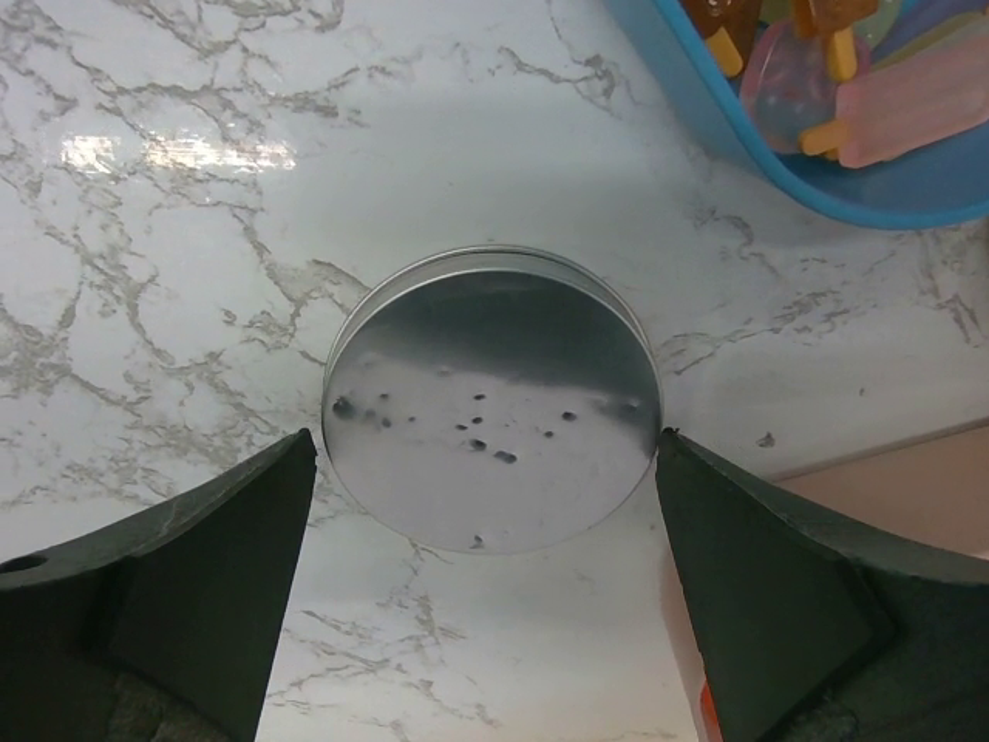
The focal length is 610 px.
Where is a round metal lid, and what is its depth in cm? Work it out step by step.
Pixel: (492, 390)
Endpoints: (323, 399), (659, 399)
Size in the image = 659 - 323 = 336 px
True size ≈ 7.8 cm
Distance from the camera = focal length * true size / size in the image = 610 * 7.8 / 336 = 14.2 cm
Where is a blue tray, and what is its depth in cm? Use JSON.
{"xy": [935, 186], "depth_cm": 10.2}
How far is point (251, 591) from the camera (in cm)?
11.1
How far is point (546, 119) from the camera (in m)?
0.127
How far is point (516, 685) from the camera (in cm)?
21.7
